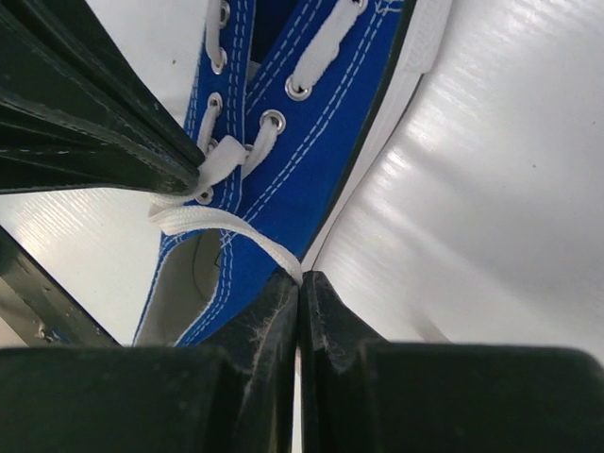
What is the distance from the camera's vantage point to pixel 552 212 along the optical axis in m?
0.158

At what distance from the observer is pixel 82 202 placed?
1.042 feet

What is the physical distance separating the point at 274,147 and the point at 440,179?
7.4 centimetres

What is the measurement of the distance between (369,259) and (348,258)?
0.037 ft

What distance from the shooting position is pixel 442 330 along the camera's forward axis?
0.200m

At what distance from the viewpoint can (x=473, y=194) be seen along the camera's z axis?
0.171m

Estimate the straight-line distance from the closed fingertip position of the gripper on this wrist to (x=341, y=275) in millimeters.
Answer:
73

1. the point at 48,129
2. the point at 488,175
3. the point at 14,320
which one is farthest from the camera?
the point at 14,320

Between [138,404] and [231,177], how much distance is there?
12.8cm

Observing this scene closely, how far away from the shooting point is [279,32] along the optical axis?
0.142 m

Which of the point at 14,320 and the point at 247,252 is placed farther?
the point at 14,320

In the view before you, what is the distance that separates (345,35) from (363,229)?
0.094 metres

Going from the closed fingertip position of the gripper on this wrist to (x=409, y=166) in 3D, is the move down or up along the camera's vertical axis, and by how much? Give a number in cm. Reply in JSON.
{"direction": "up", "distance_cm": 4.4}

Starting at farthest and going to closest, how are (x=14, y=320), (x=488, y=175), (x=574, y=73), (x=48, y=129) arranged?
1. (x=14, y=320)
2. (x=488, y=175)
3. (x=574, y=73)
4. (x=48, y=129)

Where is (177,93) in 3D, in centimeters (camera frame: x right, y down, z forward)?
(-7.1, -7.6, 23.2)

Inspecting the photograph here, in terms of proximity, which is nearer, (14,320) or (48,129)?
(48,129)

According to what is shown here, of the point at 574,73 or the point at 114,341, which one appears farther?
the point at 114,341

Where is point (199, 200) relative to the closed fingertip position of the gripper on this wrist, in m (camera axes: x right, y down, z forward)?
(-0.037, -0.027, 0.003)

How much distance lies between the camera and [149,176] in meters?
0.133

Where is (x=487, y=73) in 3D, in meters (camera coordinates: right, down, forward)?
(0.071, -0.058, 0.153)

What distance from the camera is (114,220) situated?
0.304 meters

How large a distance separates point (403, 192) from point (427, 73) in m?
0.052

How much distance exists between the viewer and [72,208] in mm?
329

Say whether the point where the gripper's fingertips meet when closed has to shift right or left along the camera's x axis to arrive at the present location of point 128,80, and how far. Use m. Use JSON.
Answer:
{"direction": "left", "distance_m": 0.047}

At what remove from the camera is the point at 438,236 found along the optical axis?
0.606 ft

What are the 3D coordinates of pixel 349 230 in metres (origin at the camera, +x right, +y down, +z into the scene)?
(0.024, 0.002, 0.207)
